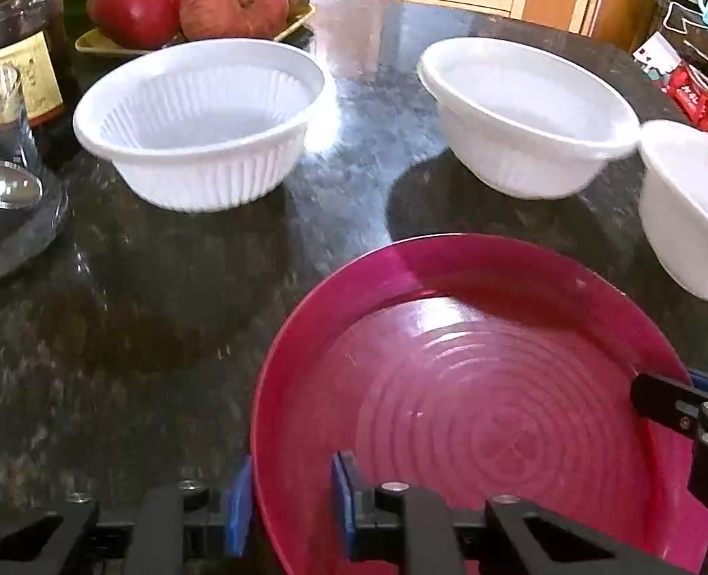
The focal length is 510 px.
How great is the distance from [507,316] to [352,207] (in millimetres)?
103

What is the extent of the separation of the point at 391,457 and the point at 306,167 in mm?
183

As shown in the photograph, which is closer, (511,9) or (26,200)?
(26,200)

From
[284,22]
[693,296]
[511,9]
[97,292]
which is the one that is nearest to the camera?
[97,292]

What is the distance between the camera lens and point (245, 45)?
276 millimetres

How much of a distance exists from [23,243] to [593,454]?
0.291 metres

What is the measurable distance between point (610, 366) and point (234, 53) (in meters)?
0.263

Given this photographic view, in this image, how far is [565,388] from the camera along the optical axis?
200mm

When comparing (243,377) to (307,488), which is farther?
(243,377)

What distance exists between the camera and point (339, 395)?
189 millimetres

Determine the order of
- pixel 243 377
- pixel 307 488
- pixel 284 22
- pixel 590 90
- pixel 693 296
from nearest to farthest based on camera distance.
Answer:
1. pixel 307 488
2. pixel 243 377
3. pixel 693 296
4. pixel 590 90
5. pixel 284 22

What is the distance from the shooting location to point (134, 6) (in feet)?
1.091

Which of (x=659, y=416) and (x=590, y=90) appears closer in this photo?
(x=659, y=416)

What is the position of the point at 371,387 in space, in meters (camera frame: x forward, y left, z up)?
(0.193, -0.007, -0.038)

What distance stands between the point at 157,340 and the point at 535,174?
0.206 meters

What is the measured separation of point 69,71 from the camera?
0.266m

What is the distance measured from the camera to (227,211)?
0.871 ft

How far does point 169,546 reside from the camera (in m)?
0.070

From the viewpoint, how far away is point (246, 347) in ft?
0.695

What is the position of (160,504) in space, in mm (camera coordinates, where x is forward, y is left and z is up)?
(83, 35, -40)

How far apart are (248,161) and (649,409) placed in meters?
0.205

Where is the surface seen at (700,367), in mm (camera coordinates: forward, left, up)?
(230, -192, -37)

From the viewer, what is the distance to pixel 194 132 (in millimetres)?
287
